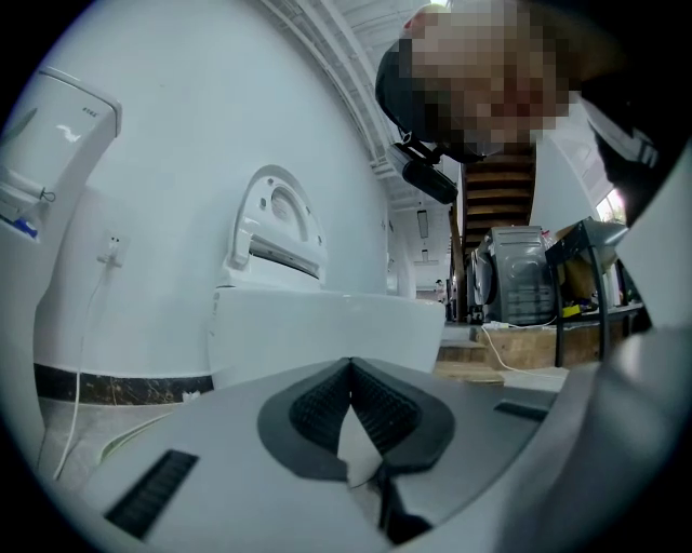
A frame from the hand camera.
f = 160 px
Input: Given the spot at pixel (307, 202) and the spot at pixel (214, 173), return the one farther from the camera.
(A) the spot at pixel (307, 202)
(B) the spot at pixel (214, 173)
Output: (A) the spot at pixel (307, 202)
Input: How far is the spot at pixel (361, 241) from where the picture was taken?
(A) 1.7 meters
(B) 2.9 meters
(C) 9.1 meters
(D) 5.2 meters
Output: (A) 1.7 meters
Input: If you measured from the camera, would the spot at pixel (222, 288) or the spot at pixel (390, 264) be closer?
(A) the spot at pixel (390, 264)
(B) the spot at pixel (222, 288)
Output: (B) the spot at pixel (222, 288)
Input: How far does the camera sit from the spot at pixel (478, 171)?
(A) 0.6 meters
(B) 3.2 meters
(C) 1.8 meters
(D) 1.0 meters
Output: (C) 1.8 meters
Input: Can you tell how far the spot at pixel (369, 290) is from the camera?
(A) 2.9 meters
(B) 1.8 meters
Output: (B) 1.8 meters
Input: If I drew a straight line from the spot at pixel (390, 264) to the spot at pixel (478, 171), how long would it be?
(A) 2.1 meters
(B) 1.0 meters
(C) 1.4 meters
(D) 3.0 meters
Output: (A) 2.1 meters
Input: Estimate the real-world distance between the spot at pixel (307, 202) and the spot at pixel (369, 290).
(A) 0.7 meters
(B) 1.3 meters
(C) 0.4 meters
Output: (B) 1.3 meters
